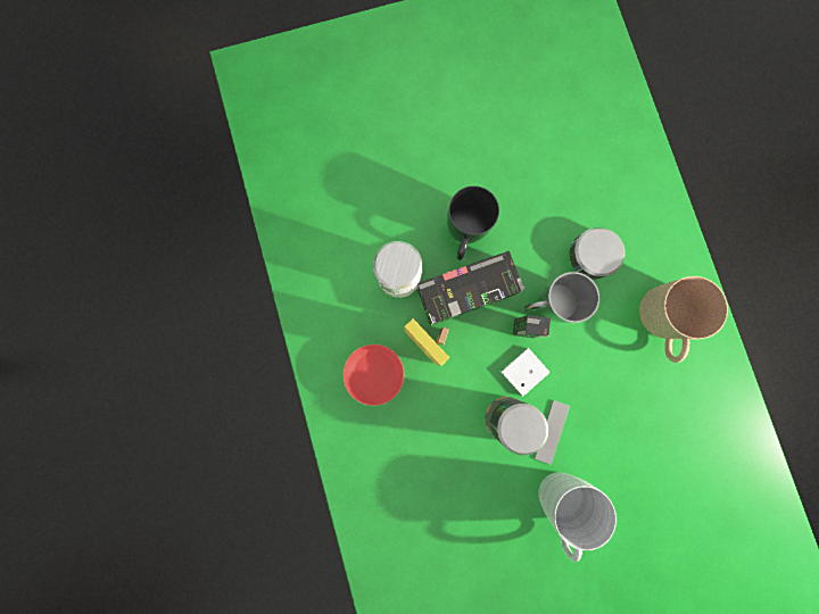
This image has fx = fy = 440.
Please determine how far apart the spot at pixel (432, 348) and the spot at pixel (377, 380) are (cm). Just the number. 16.5
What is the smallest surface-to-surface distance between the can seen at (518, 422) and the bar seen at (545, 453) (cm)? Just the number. 2.7
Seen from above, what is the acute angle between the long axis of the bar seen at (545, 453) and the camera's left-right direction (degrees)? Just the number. 70
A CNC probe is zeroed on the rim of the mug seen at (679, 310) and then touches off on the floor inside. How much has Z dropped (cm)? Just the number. 7.6
